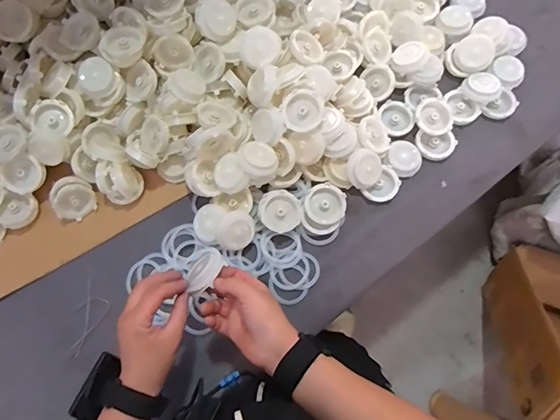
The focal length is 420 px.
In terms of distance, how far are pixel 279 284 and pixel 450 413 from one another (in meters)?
0.84

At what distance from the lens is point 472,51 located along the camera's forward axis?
0.68 metres

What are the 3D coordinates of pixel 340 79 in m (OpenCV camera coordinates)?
(0.094, -0.206, 0.662)

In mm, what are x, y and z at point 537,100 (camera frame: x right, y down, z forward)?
(423, -181, 714)

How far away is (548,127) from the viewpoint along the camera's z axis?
688 millimetres

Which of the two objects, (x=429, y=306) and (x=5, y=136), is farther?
(x=429, y=306)

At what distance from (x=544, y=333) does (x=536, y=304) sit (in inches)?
3.43

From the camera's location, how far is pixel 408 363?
4.301ft

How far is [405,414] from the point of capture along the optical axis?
1.156 ft

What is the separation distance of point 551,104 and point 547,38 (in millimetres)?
136

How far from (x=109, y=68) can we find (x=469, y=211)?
115.0 cm

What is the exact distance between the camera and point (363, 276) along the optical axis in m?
0.62

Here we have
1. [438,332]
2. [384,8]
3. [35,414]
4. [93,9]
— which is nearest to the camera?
[35,414]

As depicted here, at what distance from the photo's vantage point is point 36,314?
1.919 ft

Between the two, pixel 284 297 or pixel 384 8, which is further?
pixel 384 8

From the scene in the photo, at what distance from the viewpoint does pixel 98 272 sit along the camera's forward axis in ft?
2.00

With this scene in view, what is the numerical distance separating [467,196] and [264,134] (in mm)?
329

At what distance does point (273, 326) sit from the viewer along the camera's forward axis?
1.349 feet

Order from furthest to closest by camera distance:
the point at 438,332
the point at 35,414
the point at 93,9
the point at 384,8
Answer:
the point at 438,332 → the point at 384,8 → the point at 93,9 → the point at 35,414

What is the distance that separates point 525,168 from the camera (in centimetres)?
128.1

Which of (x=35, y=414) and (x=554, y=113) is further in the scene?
(x=554, y=113)

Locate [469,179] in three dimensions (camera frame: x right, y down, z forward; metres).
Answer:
(0.294, -0.048, 0.673)

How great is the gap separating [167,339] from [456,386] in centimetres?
112.1
